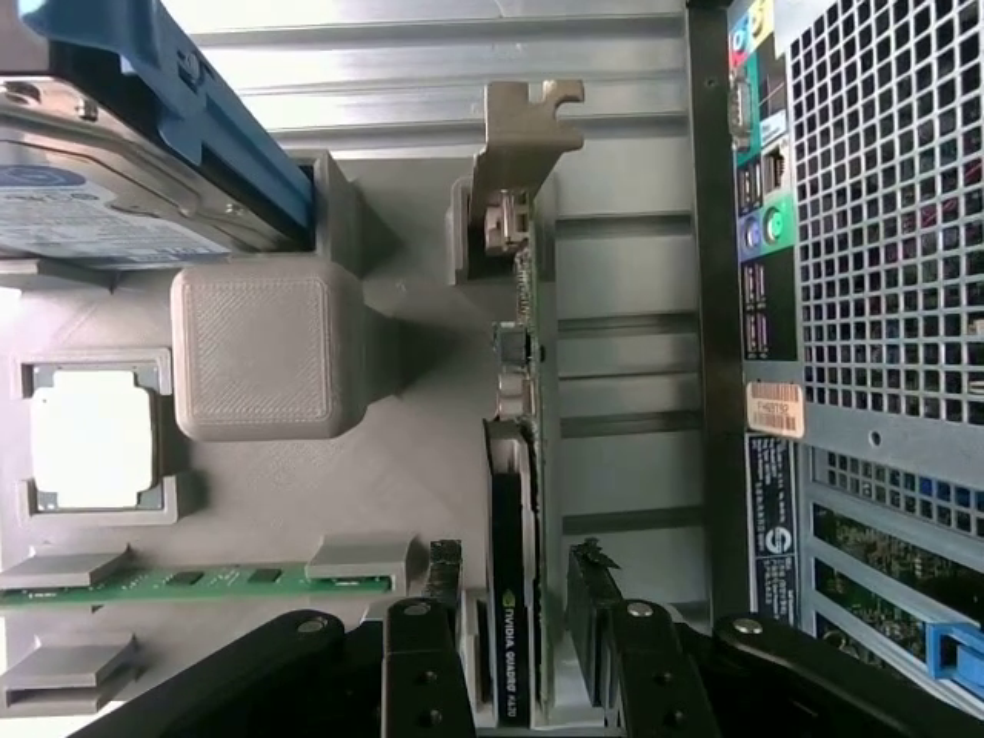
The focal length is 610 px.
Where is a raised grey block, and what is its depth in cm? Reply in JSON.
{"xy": [254, 346], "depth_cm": 9.5}
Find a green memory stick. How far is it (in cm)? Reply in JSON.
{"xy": [202, 580], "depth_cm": 22.0}
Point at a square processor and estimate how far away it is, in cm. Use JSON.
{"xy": [93, 440], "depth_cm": 21.6}
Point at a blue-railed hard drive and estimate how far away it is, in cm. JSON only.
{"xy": [108, 200], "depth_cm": 13.6}
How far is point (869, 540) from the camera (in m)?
0.185
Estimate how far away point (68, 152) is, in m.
0.107
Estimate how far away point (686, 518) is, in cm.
24.7
